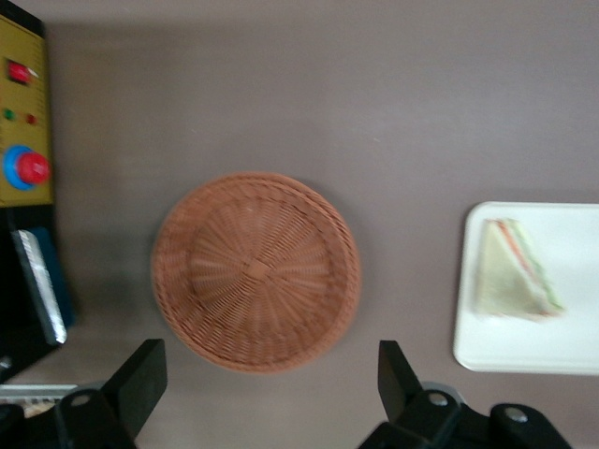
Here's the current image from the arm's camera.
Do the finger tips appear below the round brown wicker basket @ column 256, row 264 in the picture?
yes
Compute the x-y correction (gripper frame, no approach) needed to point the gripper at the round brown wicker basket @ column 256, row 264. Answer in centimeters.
5.3 centimetres left; 6.3 centimetres down
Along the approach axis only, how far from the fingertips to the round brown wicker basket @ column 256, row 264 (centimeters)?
37.7 centimetres
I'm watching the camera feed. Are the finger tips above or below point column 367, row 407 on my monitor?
above
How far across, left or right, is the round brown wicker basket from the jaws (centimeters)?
5.3 centimetres left
